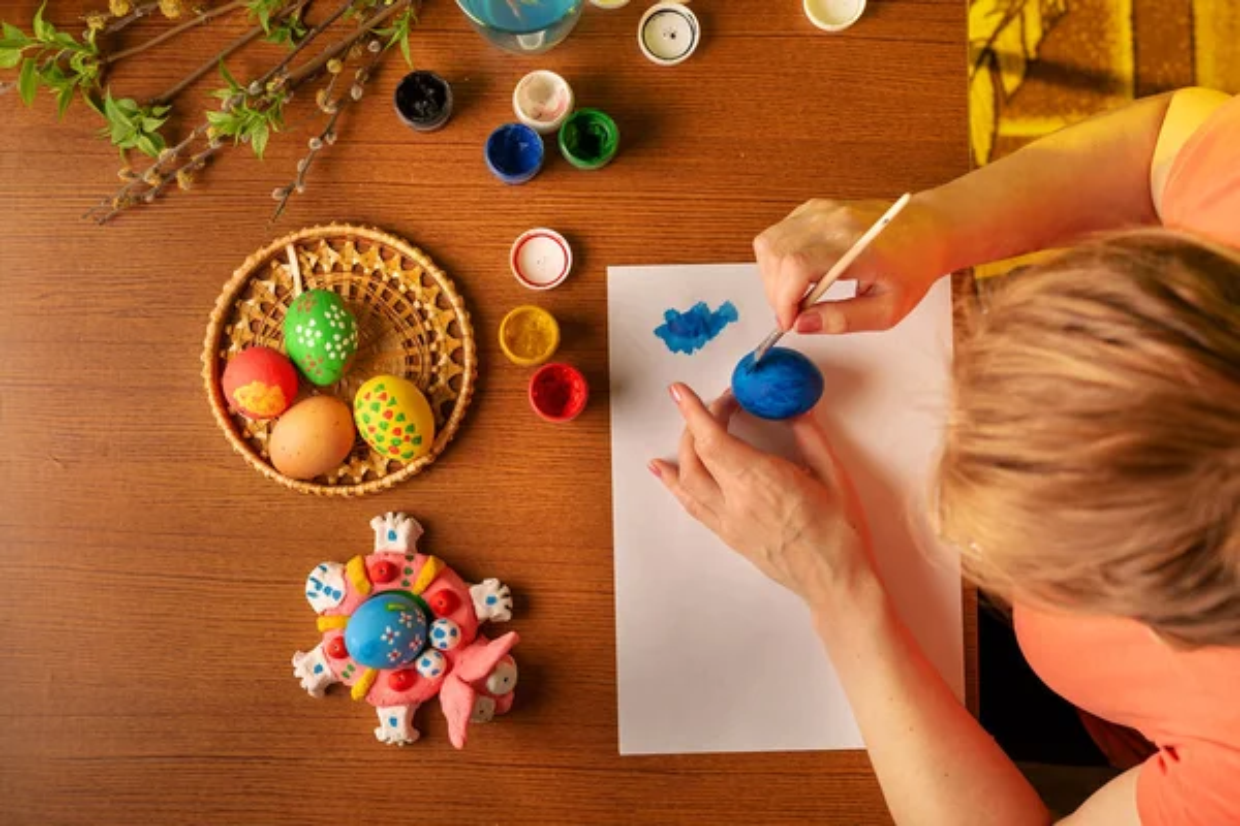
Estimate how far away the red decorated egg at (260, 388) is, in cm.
79.0
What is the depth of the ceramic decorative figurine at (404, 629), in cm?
80.2
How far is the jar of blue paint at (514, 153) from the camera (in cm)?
84.0
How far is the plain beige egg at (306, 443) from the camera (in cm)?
79.2
